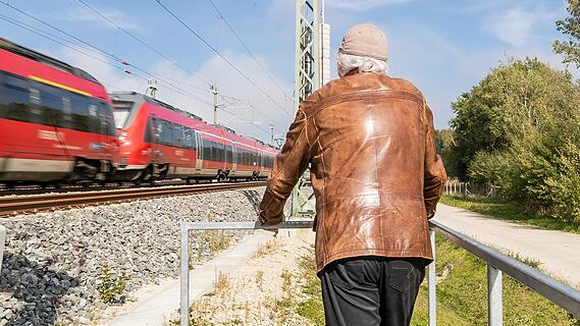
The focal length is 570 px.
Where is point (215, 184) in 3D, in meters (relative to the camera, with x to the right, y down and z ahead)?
(-3.63, 1.08, 28.10)

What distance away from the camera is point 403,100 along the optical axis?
2.36 meters

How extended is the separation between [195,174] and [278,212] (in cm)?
2592

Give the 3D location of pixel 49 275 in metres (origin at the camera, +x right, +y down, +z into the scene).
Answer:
(-2.87, 1.35, 6.95)

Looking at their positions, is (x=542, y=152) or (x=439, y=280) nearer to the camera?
(x=439, y=280)

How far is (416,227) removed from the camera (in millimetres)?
2270

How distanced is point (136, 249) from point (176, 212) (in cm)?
413

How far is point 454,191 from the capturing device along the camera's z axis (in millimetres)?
64159

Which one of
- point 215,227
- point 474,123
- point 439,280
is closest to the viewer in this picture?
point 215,227

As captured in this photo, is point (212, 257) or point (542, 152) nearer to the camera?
point (212, 257)

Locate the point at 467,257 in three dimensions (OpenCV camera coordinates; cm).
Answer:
(512, 272, 1600)

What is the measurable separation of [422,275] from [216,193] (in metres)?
18.3

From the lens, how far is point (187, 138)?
25.8 m

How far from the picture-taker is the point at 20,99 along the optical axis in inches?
504

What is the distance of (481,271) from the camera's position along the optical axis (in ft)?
47.1

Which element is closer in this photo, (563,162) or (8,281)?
(8,281)

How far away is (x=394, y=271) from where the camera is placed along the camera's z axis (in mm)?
2232

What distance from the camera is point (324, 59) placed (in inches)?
603

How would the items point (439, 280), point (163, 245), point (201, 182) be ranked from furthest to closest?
point (201, 182)
point (439, 280)
point (163, 245)

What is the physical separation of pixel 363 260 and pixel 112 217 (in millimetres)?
9312

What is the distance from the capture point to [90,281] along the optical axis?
729cm

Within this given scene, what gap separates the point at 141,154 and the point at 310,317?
14.8 metres

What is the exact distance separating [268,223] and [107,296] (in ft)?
15.7
